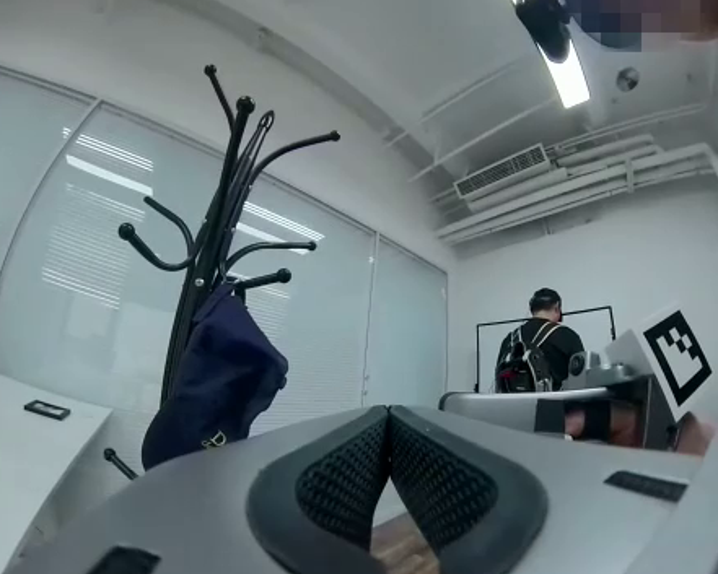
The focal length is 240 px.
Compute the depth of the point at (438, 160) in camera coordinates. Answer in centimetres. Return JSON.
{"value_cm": 223.0}
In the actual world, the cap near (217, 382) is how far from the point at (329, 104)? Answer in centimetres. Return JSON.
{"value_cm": 249.7}
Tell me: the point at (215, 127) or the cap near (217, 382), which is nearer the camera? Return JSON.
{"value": "cap near (217, 382)"}
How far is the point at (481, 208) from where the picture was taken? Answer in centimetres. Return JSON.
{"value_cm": 225.3}
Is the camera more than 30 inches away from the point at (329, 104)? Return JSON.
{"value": true}
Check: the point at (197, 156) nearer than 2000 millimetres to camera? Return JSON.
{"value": true}
